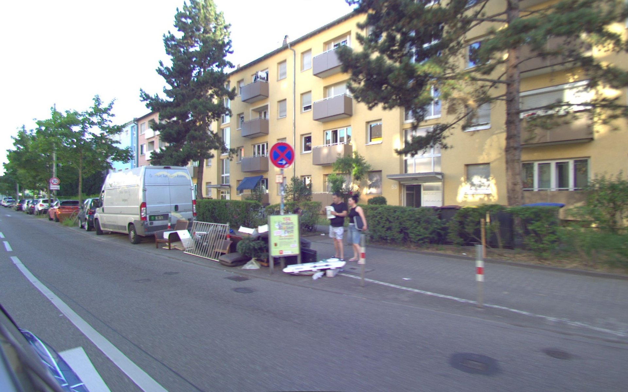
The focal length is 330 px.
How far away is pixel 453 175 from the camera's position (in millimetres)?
15056

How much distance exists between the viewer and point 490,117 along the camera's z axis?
14110mm

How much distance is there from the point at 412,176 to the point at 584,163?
629 cm

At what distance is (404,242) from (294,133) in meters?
15.1

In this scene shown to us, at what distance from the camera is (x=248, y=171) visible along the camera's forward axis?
25.2 metres

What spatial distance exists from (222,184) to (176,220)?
1908 cm

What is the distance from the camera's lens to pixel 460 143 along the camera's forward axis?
1489 centimetres

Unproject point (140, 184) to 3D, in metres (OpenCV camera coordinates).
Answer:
(-5.68, -0.35, 10.98)

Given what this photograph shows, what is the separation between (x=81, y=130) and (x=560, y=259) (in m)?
22.7

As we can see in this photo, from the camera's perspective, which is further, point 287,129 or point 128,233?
point 287,129

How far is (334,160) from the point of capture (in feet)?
62.4

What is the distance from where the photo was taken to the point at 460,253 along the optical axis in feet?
26.6

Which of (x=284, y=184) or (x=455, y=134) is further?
(x=284, y=184)

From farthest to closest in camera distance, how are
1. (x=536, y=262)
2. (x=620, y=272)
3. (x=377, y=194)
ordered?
(x=377, y=194), (x=536, y=262), (x=620, y=272)

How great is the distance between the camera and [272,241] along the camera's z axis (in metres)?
7.71

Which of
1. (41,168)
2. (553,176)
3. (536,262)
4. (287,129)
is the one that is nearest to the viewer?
(536,262)

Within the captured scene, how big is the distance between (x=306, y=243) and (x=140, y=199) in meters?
6.49

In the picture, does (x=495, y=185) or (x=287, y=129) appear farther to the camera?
(x=287, y=129)

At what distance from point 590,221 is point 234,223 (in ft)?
40.7

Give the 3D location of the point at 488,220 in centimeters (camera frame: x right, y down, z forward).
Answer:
(416, 59, 757)

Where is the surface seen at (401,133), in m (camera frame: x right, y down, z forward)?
(4.87, -3.13, 17.20)

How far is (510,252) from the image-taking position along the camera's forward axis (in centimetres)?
760

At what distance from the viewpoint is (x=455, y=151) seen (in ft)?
49.3
